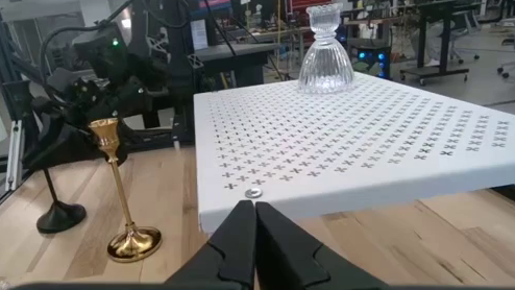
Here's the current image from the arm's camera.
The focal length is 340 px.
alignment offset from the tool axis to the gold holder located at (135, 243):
left: 11.9 cm; down: 18.7 cm
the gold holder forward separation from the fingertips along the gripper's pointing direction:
25.4 cm
